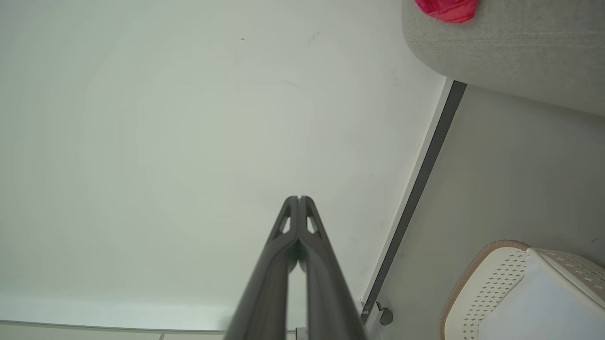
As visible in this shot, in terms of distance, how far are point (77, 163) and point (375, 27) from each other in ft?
2.85

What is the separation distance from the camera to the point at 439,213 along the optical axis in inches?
27.69

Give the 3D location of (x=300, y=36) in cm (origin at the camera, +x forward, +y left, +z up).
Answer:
(52.8, 0.2, 35.1)

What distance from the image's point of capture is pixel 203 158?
2.191 ft

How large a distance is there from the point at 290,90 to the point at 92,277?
104.6 centimetres

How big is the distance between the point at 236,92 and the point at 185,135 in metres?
0.19

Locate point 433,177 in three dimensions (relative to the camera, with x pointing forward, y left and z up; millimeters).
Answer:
(733, -419, 34)

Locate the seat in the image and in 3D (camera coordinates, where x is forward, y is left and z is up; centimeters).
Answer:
(510,52), at (18.5, -17.6, 11.5)

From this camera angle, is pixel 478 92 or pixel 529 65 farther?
pixel 478 92

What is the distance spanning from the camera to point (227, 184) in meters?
0.72

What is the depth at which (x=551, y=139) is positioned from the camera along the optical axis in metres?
0.41

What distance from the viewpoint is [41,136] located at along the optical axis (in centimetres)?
58.6

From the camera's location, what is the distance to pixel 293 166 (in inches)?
27.66

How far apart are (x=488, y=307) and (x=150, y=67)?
90.8 cm

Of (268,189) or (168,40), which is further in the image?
(268,189)

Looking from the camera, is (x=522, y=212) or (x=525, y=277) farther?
(x=522, y=212)

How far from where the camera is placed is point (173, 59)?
1.748 ft

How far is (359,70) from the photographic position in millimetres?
573
